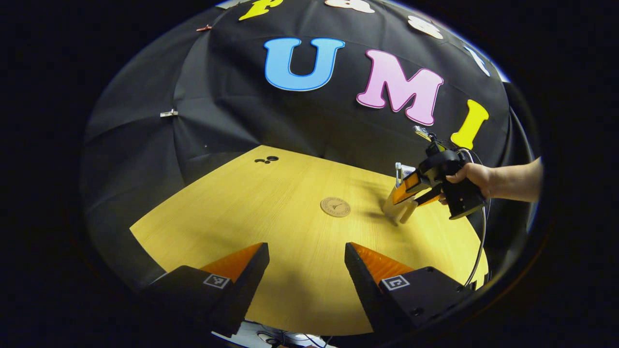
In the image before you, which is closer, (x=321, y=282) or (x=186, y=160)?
(x=321, y=282)

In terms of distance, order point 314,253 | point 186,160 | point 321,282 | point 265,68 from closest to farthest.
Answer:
point 321,282 → point 314,253 → point 265,68 → point 186,160

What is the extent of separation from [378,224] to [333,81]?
23.87 inches

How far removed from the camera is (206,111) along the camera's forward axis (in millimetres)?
576

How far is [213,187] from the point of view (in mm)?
419

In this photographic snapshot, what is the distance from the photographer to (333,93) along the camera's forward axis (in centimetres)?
54.0

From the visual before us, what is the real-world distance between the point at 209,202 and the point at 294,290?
0.329 m

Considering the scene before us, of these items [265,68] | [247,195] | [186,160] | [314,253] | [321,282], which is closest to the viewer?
[321,282]

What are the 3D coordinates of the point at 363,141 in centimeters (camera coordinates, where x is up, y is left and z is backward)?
(18.7, -24.5, -65.4)

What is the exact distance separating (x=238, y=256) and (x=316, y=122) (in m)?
0.658

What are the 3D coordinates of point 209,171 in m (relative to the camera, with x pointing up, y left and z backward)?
(0.039, 0.538, -0.707)

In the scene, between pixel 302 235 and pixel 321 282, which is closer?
pixel 321 282

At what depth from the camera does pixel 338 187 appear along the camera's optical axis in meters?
0.551

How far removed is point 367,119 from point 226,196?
623mm

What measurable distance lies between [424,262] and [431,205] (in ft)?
1.403

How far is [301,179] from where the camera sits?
1.838ft

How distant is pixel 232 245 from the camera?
263mm

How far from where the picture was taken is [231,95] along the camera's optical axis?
22.95 inches

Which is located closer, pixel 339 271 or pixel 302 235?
pixel 339 271

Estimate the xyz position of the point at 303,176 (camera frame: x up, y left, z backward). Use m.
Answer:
(0.009, 0.020, -0.586)

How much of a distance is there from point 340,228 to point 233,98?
770 mm

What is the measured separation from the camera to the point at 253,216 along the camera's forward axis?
0.353 metres

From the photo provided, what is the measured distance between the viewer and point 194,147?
0.610 m
